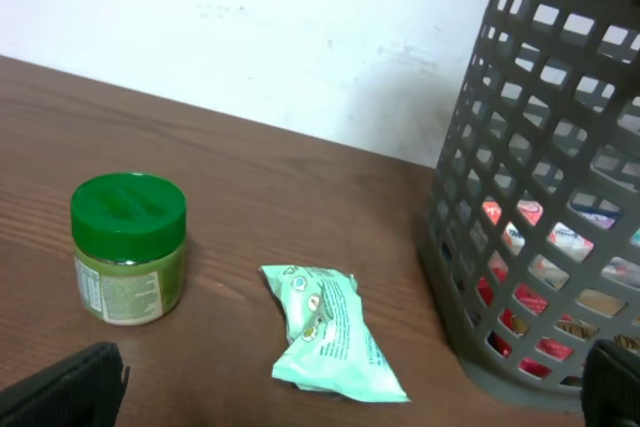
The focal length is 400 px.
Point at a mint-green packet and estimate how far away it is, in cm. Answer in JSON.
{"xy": [328, 329], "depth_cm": 24.7}
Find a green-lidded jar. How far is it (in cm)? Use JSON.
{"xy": [128, 246], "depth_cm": 22.9}
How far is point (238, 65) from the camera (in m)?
0.56
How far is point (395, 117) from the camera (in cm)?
58.6
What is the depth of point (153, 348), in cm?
26.1
